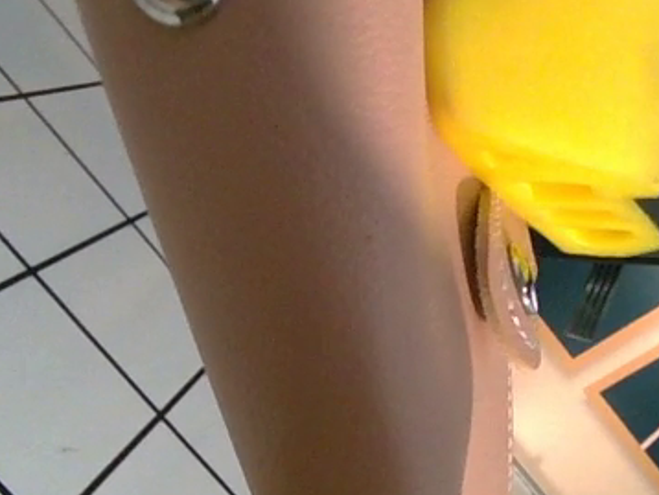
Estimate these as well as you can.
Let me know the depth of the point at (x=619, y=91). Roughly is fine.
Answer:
0.09m
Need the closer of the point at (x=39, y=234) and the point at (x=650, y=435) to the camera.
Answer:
the point at (x=39, y=234)
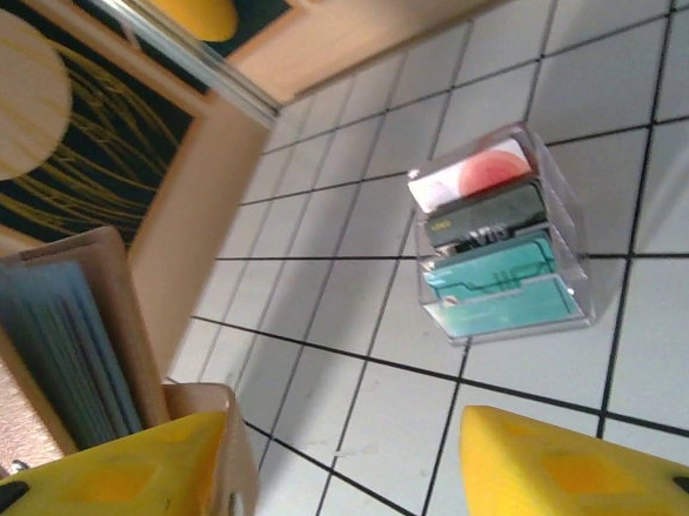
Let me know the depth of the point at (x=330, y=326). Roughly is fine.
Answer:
0.48m
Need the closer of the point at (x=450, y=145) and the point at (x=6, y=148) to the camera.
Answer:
the point at (x=450, y=145)
